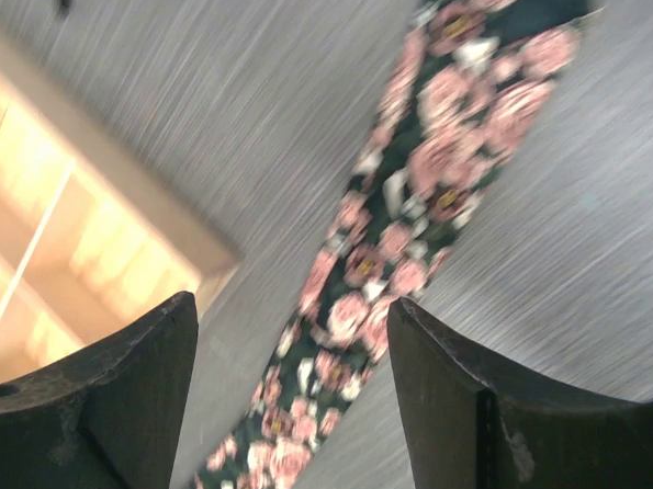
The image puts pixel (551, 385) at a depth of 81 mm.
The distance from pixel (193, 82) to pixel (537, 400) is 288 mm.
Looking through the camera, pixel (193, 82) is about 300 mm away.
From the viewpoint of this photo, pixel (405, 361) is 125 mm away.
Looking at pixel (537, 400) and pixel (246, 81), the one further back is pixel (246, 81).
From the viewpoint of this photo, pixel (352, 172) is 281 mm away.
